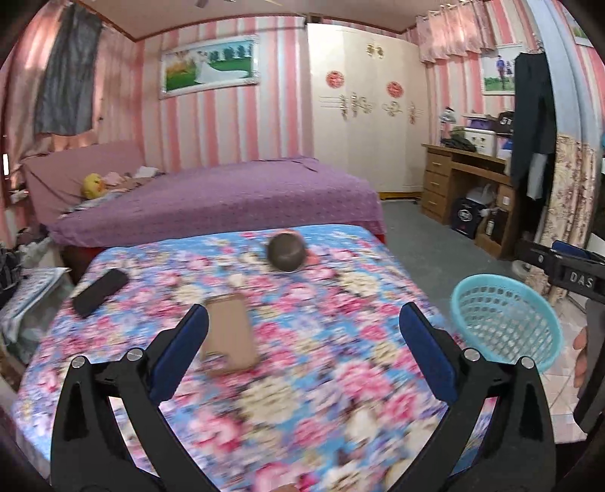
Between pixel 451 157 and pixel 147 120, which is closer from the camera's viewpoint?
pixel 451 157

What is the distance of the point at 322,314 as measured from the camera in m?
0.333

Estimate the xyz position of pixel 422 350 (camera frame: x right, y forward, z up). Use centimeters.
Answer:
(5.1, 8.2, -4.6)

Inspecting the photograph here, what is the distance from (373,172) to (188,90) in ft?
8.395

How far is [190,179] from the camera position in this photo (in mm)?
1687

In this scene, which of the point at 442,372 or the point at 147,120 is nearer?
the point at 442,372

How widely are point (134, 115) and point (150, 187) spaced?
68.20 inches

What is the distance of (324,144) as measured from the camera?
2346mm

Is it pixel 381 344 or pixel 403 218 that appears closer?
pixel 381 344

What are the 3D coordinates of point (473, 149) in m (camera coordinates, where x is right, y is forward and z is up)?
(1.575, 1.602, 0.842)

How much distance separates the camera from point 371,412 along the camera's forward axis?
0.610 ft

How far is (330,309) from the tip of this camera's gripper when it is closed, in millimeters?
226

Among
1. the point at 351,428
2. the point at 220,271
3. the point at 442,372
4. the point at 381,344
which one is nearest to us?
the point at 442,372

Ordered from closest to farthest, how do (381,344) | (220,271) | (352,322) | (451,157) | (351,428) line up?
(351,428), (381,344), (352,322), (220,271), (451,157)

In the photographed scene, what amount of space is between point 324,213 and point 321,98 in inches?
66.52

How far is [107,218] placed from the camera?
95.4 centimetres

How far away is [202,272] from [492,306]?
616 mm

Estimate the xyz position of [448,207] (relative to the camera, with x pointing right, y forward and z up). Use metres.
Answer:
(1.387, 1.893, 0.315)

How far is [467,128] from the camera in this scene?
5.473 feet

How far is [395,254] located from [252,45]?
2.964 meters

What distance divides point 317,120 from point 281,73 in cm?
99.8

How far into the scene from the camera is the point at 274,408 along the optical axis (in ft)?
0.635

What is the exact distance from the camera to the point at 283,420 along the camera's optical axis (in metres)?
0.181

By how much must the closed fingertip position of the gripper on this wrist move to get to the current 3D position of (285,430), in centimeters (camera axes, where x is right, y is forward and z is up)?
(-1.6, 4.0, -14.9)

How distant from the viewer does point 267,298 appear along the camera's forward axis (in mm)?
367

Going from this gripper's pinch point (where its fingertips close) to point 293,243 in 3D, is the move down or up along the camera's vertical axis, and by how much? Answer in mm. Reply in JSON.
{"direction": "up", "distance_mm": 30}

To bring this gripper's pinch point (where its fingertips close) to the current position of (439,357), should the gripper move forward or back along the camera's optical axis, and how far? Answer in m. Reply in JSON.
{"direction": "back", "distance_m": 0.063}
